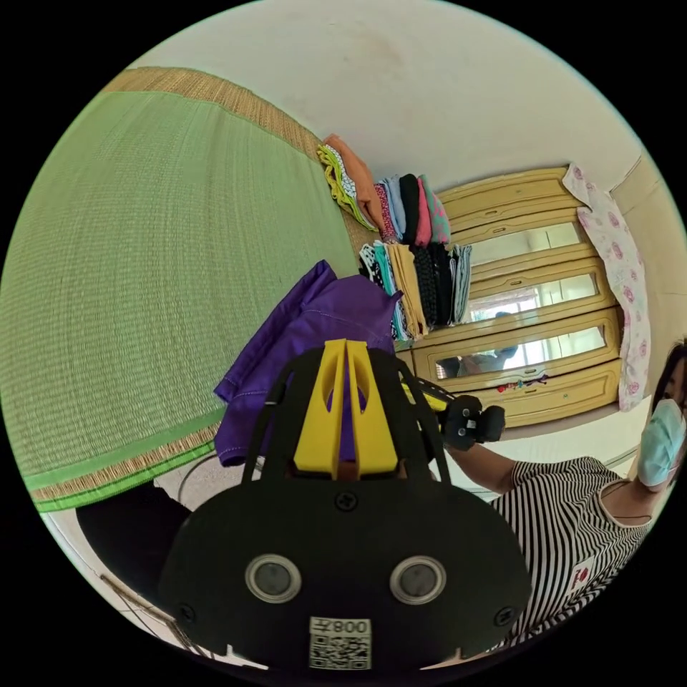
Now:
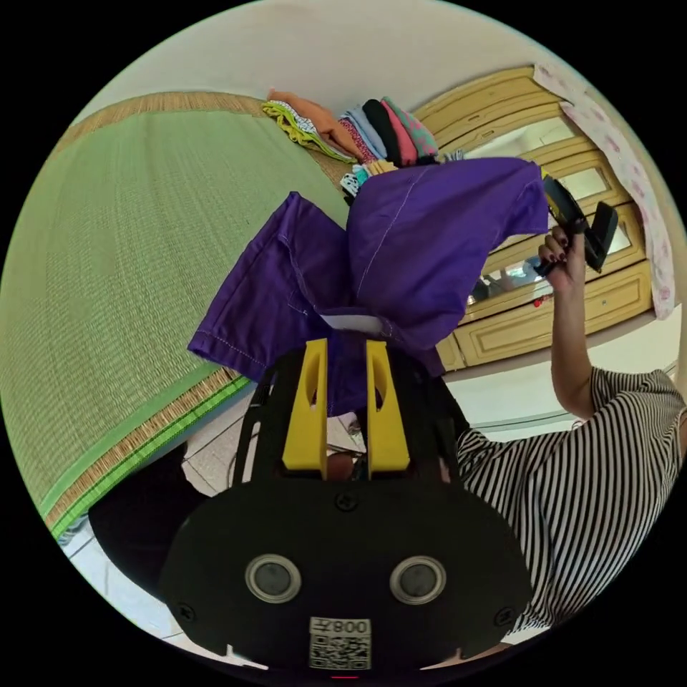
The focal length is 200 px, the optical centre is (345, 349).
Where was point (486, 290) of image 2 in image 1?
[457, 370]
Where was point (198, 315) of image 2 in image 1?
[227, 363]
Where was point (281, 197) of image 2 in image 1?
[311, 261]
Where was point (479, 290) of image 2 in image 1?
[451, 369]
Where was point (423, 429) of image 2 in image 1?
on the gripper
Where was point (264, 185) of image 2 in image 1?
[300, 243]
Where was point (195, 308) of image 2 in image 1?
[225, 355]
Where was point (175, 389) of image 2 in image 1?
[196, 423]
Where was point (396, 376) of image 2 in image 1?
moved
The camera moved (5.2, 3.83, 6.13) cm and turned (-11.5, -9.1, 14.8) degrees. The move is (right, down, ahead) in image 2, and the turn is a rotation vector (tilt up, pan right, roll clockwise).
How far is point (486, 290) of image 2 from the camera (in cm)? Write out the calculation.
In image 1: (457, 370)
Lens distortion: too large to triangulate
Estimated depth ≈ 101.3 cm
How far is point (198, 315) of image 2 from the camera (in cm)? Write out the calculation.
In image 1: (227, 363)
Lens distortion: too large to triangulate
Estimated depth ≈ 17.8 cm
